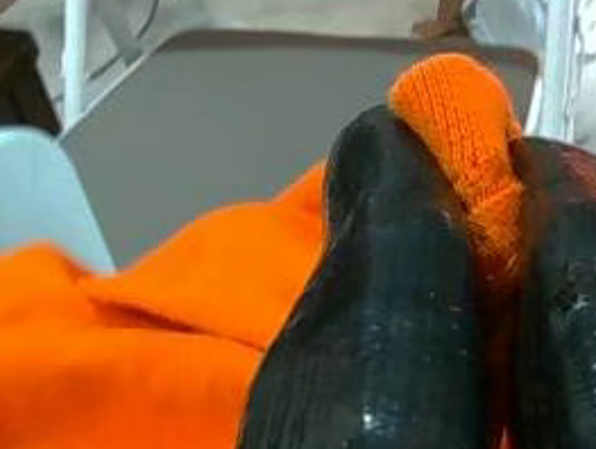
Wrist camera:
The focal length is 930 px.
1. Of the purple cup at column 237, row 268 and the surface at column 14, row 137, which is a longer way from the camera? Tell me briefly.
I can't find the purple cup in this picture.
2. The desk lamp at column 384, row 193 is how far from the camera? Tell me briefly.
No desk lamp in view, so I can't say.
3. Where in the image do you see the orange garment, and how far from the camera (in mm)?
column 452, row 112, 83 mm
